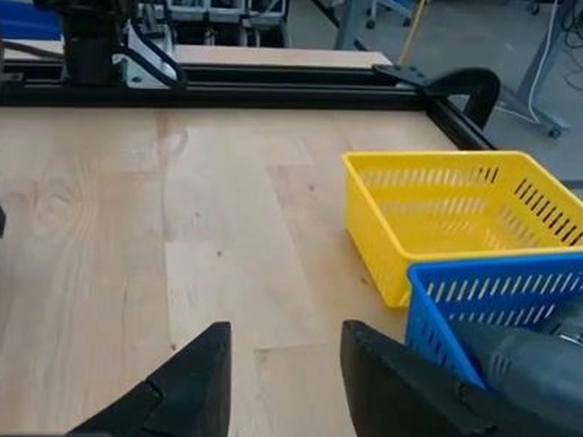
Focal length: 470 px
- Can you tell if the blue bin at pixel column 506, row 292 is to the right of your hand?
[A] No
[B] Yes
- B
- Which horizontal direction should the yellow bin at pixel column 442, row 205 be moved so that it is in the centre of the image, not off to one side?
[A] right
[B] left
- B
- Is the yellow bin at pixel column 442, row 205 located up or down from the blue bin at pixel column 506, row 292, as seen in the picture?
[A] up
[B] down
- A
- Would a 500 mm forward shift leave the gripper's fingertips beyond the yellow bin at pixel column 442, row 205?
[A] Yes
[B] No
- A
